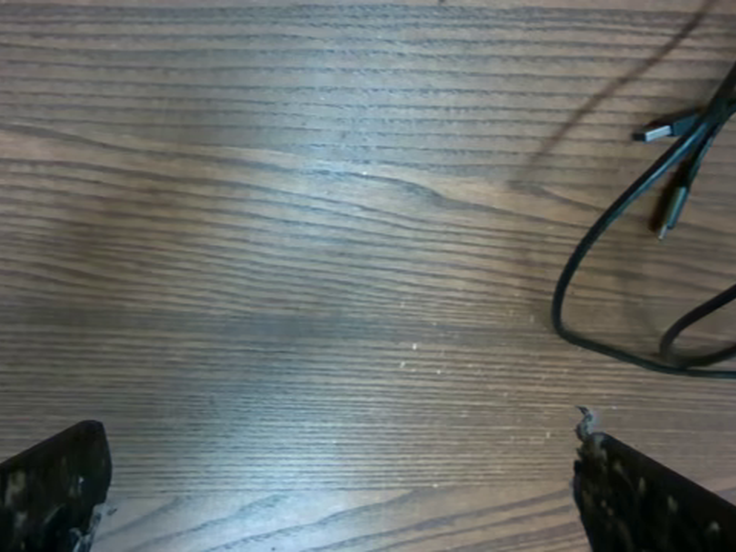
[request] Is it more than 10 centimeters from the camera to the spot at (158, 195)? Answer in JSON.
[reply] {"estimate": true}
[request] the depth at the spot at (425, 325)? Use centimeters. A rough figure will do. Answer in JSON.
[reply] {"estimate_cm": 25}
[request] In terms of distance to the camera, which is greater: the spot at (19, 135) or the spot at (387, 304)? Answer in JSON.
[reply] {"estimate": "spot at (387, 304)"}
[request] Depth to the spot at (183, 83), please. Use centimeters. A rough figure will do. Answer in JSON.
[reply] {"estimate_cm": 20}
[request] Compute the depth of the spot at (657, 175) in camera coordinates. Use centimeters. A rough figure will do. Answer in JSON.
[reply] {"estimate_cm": 26}
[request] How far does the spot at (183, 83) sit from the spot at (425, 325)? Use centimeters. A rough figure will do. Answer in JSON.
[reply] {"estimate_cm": 15}
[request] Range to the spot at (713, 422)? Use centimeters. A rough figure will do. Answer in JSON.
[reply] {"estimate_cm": 31}
